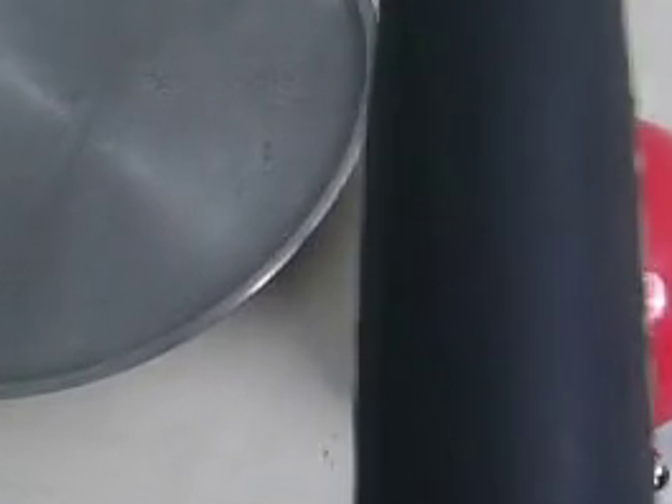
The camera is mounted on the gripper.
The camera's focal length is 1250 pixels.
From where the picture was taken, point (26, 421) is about 36.6 centimetres away.
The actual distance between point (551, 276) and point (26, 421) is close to 30.7 centimetres.
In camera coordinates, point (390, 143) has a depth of 8.5 centimetres.
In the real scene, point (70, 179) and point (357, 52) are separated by 9.7 centimetres, point to point.
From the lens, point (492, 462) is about 7.6 centimetres away.
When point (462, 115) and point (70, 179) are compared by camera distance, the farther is point (70, 179).
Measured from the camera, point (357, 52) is 38.0 centimetres away.
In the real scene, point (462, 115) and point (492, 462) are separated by 2.3 centimetres, point to point.
